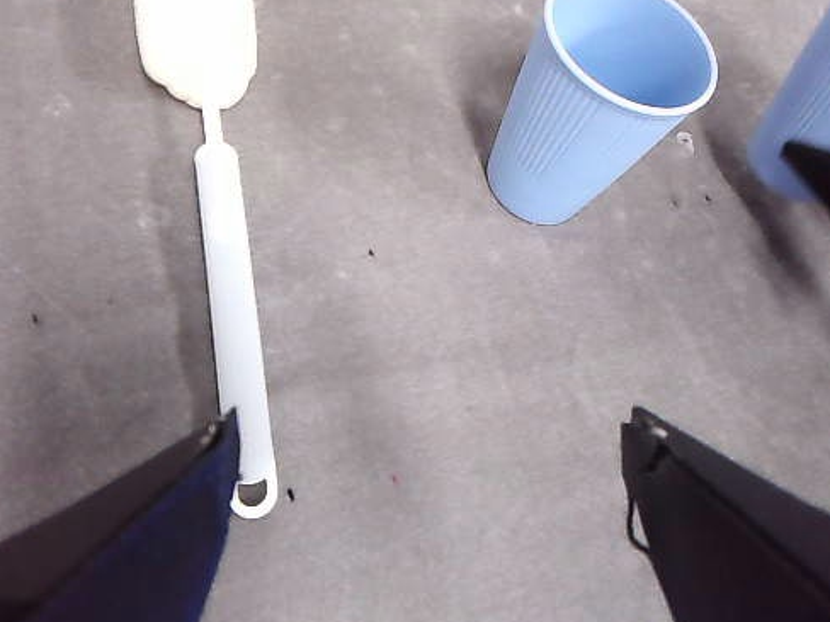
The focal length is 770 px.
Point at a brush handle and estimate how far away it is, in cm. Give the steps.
Location: (233, 305)
Edge pixels: (213, 141), (257, 518)
Size in the image = √((257 - 213)² + (518 - 141)²) = 380 px
Physical size ≈ 16.9 cm
Depth = focal length × physical size / size in the image = 770 × 16.9 / 380 = 34.2 cm
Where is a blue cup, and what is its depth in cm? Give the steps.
Location: (618, 67)
Edge pixels: (487, 166), (677, 3)
Size in the image = √((677 - 487)² + (166 - 3)²) = 250 px
Physical size ≈ 11.9 cm
Depth = focal length × physical size / size in the image = 770 × 11.9 / 250 = 36.7 cm
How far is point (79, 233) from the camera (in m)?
0.338
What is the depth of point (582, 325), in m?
0.393
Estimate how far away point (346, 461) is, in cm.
32.2
